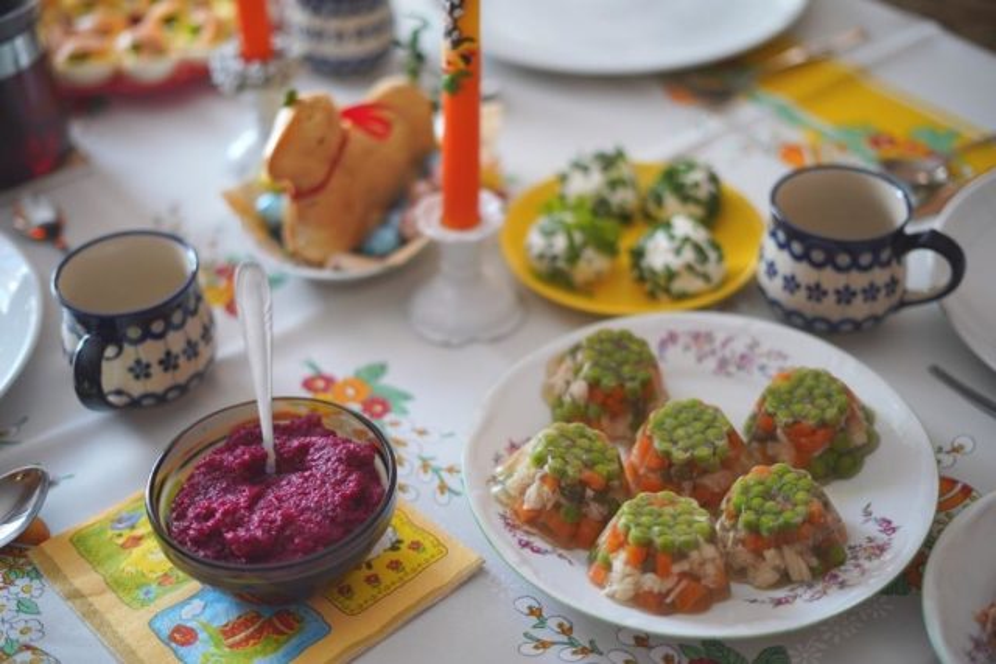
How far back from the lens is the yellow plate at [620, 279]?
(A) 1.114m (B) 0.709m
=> A
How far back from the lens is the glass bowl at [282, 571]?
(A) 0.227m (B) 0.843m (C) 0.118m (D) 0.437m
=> B
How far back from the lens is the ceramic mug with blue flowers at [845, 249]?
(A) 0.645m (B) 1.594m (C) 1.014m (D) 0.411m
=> C
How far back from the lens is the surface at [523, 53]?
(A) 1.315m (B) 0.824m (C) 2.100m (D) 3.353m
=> A
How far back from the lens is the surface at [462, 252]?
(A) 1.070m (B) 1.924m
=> A
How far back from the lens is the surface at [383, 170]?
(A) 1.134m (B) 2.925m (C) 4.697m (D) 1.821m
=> A
